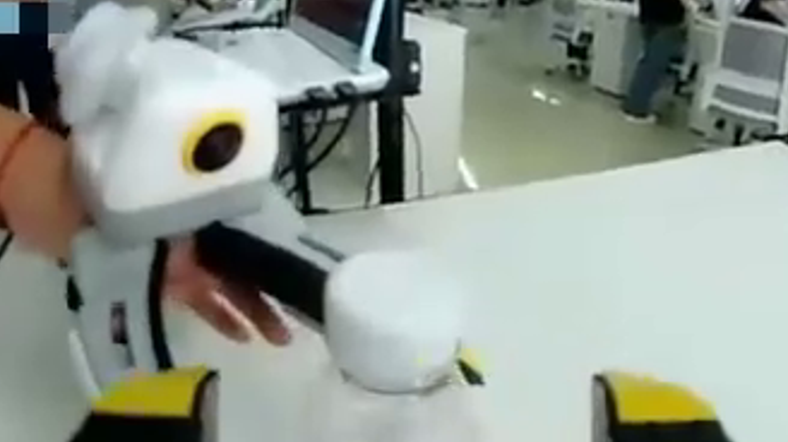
(1) 1.3 centimetres: is the cap seen at (392, 306) wider than that?
Solution: yep
(2) How far away from the viewer does the cap seen at (392, 306) sit?
Solution: 10.6 centimetres
(3) How much distance separates the camera from the bottle seen at (400, 440)?
Solution: 11.1 centimetres
